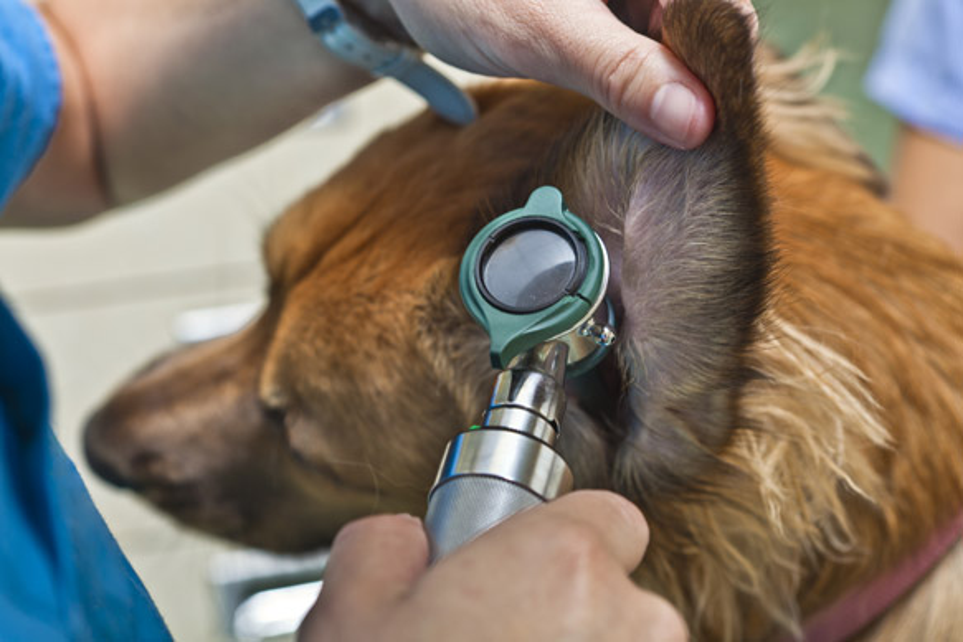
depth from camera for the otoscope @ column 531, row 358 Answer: Roughly 32.9cm.
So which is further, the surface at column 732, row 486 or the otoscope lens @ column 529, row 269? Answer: Farther: the surface at column 732, row 486
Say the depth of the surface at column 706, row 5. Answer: That's 30.9cm.
